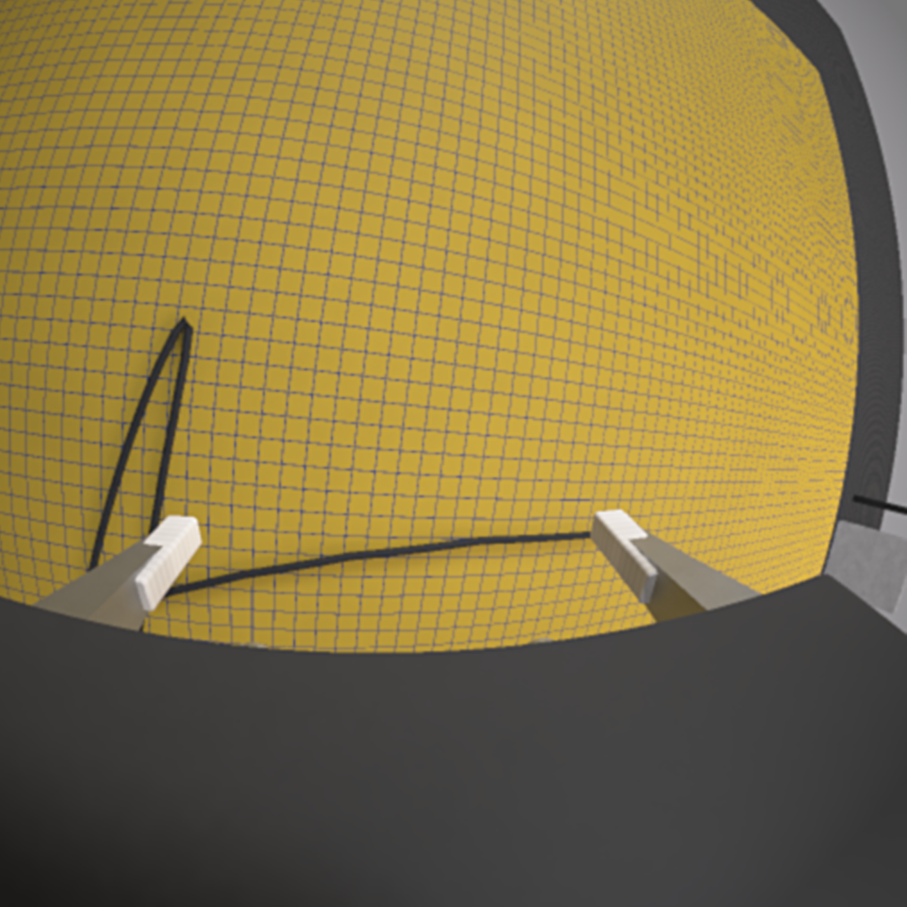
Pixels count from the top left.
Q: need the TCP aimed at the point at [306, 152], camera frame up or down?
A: Up.
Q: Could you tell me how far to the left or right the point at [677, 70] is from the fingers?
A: 17.4 cm right.
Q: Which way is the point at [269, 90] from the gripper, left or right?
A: Left.
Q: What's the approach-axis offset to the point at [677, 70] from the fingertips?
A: About 12.9 cm.
